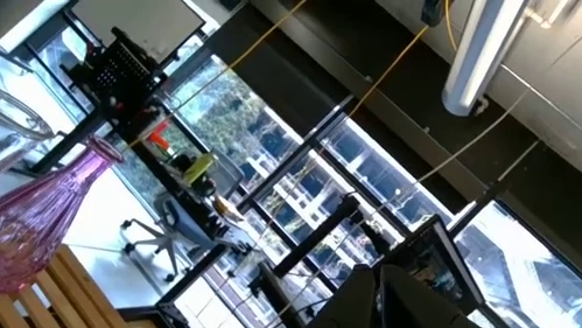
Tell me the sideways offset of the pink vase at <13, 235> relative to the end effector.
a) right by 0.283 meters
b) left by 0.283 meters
b) left by 0.283 meters
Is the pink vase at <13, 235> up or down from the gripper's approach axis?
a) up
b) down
b) down
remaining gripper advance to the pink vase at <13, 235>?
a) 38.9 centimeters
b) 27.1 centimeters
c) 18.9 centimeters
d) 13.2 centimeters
c) 18.9 centimeters
